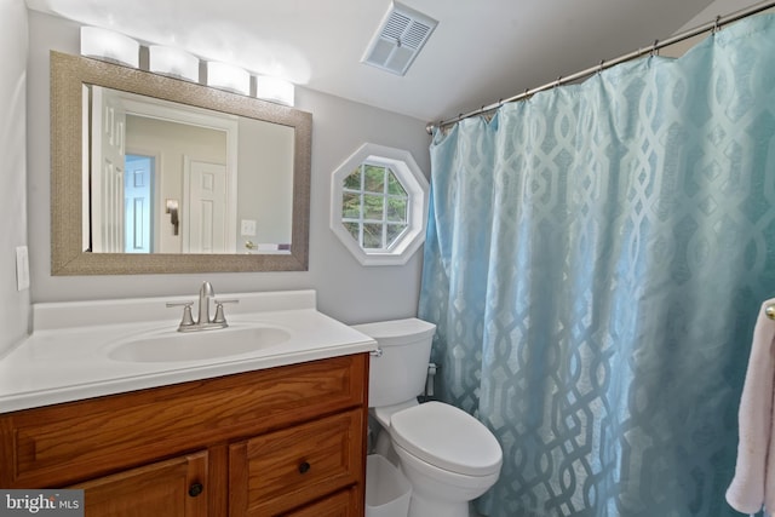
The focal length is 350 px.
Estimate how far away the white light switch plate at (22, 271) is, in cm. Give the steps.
Edges: (22, 245), (23, 290)
Actual size ~ 13.6 cm
Size in the image = sqrt((23 - 22)**2 + (290 - 245)**2) = 45 px
Depth = focal length * actual size / size in the image = 350 * 13.6 / 45 = 105.8 cm
